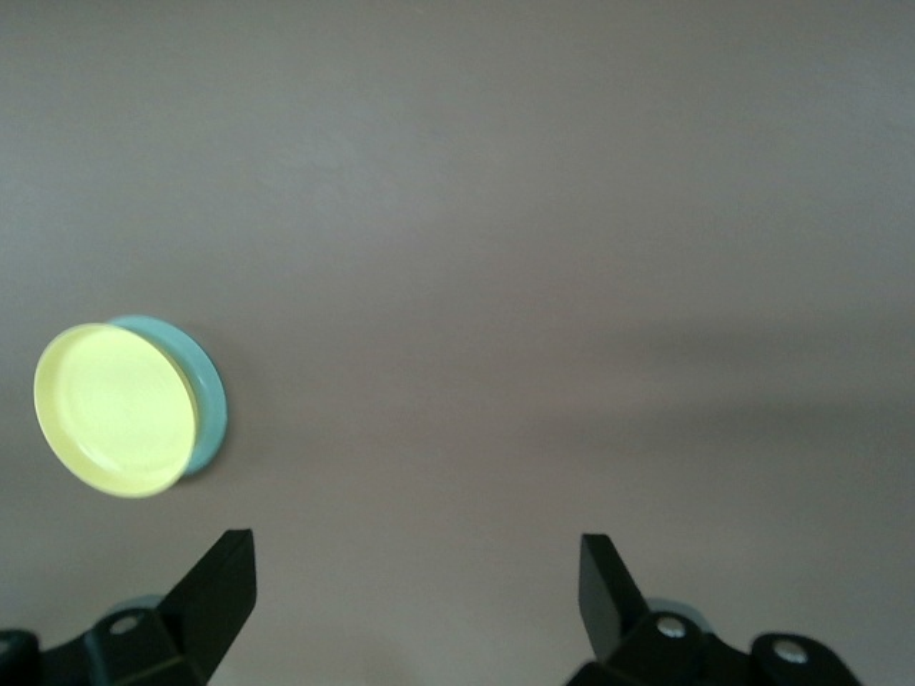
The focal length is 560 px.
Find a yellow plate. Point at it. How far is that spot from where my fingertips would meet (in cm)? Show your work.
Where the fingertips would meet: pixel (424, 546), depth ≈ 16.4 cm
Yellow plate: pixel (116, 410), depth ≈ 58.1 cm
Ahead = object depth - fingertip depth = 58.1 - 16.4 = 41.7 cm
Right of the fingertips ≈ -35.4 cm
Down from the fingertips ≈ 1.0 cm
Distance = sqrt(ahead^2 + right^2 + down^2) = sqrt(41.7^2 + (-35.4)^2 + 1.0^2) = 54.7 cm
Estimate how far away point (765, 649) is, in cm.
9.6
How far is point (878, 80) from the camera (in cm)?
43.3
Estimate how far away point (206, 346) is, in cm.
58.0
